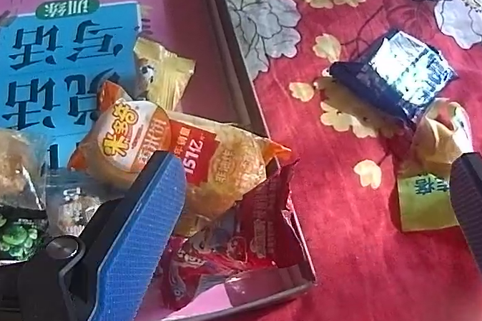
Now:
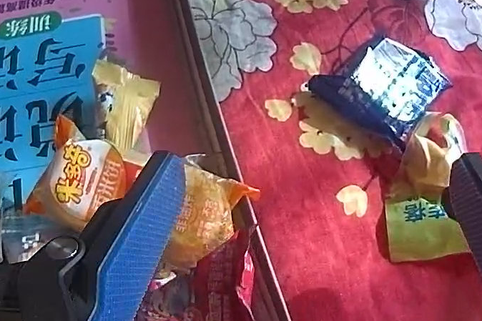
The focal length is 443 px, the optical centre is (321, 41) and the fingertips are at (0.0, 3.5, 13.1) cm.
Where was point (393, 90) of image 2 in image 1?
[406, 76]
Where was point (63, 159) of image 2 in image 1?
[111, 116]
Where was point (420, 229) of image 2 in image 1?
[429, 201]
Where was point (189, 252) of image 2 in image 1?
[226, 201]
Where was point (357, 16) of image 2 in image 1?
[373, 13]
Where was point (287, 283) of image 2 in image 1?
[308, 244]
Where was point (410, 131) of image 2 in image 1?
[421, 114]
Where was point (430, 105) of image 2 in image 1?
[439, 92]
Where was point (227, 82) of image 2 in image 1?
[255, 66]
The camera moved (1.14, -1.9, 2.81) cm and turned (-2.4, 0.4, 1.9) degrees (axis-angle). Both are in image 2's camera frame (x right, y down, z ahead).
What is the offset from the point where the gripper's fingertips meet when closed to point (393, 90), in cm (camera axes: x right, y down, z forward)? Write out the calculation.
Match in image 1: (406, 76)
Lens distortion: small
Corrected for the turn = (406, 76) rotated by (2.4, -0.4, -1.9) degrees = (403, 55)
Disparity in y = 55 - 90 = -35 px
Pixels from centre = 55 - 41 = 14 px
Depth = (focal length × move down - pixels from centre × move ahead) / disparity = (443 × (-1.9) - 14 × 2.81) / (-35) = (-841.7 - 39.34) / (-35) = -881.04 / (-35) = 25.2 cm
Right of the camera = (x - centre x) × depth / focal length = (393 - 321) × 25.2 / 443 = 4.1 cm
Down from the camera = (y - centre y) × depth / focal length = (90 - 41) × 25.2 / 443 = 2.8 cm
Offset = (right, down, depth) - fingertips = (4.1, 2.8, 25.2) - (0.0, 3.5, 13.1) = (4.1, -0.7, 12.1) cm
If I closed now, would that point be between the fingertips? no
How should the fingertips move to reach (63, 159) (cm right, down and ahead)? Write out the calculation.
Match in image 1: (111, 116)
Lens distortion: too large to triangulate
Depth by eye ≈ 15.6 cm
Right of the camera ≈ -10.7 cm
Down from the camera ≈ 4.9 cm
Offset = (right, down, depth) - fingertips = (-10.7, 4.9, 15.6) - (0.0, 3.5, 13.1) = (-10.7, 1.4, 2.5) cm
If I closed now, would that point be between the fingertips? no
